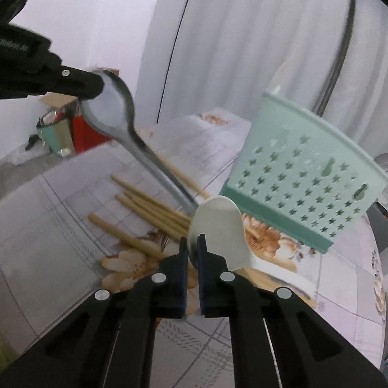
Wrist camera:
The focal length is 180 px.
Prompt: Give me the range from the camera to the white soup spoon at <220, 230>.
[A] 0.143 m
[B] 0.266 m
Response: [A] 0.143 m

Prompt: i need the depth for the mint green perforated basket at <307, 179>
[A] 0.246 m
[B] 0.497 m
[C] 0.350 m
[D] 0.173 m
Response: [D] 0.173 m

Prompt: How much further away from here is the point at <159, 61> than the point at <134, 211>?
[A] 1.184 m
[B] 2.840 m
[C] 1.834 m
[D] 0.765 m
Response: [D] 0.765 m

